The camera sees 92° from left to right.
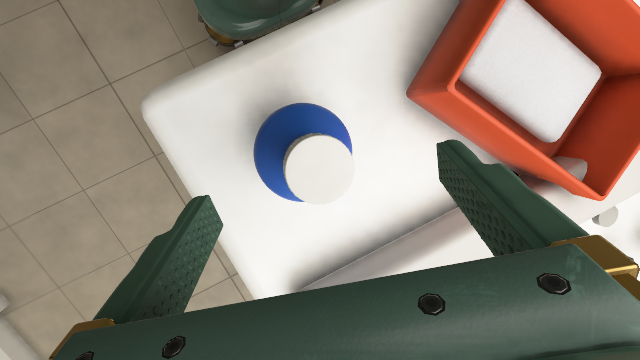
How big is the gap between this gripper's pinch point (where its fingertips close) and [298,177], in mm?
65

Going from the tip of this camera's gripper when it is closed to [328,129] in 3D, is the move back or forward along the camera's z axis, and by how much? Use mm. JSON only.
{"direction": "forward", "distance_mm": 126}

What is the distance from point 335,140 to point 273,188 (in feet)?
0.354

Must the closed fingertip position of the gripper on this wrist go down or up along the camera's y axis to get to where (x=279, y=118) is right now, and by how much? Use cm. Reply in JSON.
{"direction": "up", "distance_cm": 6.0}

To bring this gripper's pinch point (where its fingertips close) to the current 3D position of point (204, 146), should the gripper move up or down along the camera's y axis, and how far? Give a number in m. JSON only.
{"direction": "up", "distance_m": 0.052}

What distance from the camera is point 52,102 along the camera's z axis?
1200mm

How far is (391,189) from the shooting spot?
1.679ft

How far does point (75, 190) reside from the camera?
4.191ft

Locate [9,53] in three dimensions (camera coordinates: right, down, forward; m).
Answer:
(-1.145, -0.467, 1.146)

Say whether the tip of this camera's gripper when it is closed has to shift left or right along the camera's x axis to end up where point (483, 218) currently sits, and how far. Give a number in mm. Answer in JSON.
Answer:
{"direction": "right", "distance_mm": 53}

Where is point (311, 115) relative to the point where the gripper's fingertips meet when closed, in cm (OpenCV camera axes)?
(-0.9, -6.2, 13.0)

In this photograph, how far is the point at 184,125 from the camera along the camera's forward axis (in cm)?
43.9

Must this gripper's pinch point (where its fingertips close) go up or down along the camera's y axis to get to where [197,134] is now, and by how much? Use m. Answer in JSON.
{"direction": "up", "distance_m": 0.068}

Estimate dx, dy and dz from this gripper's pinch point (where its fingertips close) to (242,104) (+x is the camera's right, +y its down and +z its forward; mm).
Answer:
(-113, -112, 294)

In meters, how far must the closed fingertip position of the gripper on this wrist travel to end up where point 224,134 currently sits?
0.336

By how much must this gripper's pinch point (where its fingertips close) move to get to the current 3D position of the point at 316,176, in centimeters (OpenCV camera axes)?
(-0.4, -0.6, 6.5)

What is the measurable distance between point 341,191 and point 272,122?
10.6cm

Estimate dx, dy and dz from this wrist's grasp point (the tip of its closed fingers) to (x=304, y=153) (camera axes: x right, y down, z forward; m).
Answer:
(-0.012, -0.022, 0.060)

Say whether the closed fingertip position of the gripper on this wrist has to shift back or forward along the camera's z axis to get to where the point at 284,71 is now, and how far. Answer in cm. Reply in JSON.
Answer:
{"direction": "forward", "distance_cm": 29.4}

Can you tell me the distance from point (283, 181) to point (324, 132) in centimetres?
5.7
